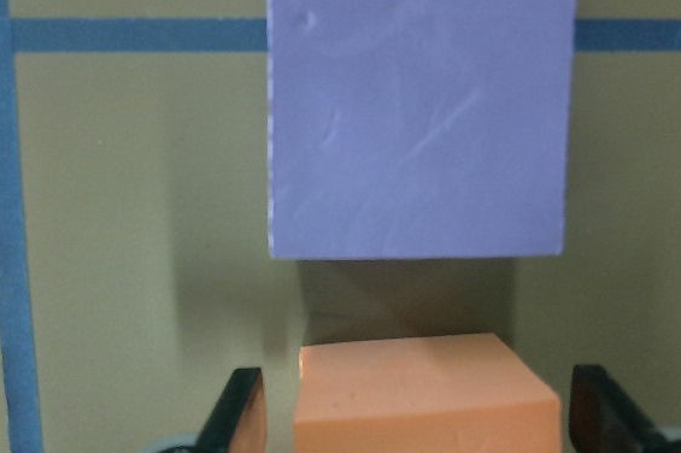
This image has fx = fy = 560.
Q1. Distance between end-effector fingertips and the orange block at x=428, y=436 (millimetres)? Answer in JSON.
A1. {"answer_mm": 38}

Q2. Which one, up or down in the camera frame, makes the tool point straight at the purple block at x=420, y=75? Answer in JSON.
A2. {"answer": "up"}

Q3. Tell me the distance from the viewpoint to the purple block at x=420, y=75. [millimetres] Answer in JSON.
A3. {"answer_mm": 113}

